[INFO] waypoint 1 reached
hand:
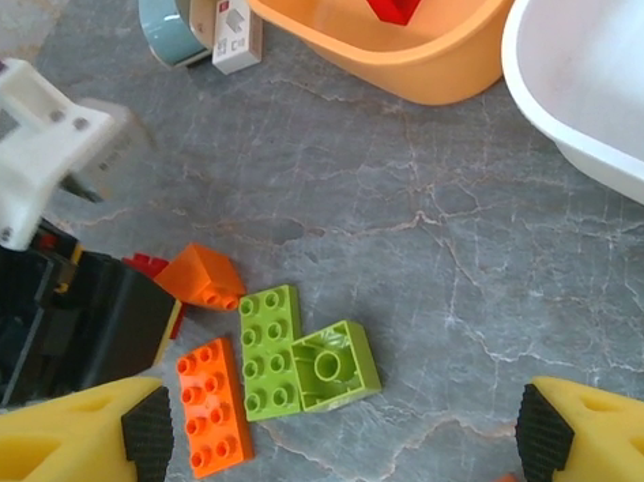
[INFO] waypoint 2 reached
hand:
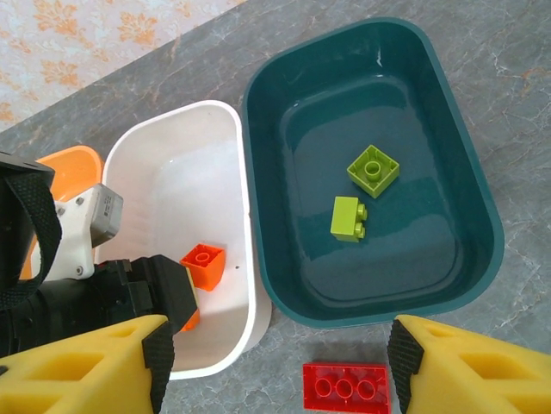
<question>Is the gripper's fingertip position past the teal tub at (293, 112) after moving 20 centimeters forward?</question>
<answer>no</answer>
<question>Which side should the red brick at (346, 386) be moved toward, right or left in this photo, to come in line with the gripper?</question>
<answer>left</answer>
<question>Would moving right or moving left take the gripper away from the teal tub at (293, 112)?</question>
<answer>left</answer>
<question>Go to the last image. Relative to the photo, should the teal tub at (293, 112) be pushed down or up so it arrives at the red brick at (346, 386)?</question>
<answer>down</answer>
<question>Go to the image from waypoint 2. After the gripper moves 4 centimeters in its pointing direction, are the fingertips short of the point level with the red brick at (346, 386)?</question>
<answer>yes</answer>
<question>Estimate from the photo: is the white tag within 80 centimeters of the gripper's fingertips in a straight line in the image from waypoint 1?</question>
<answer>yes</answer>
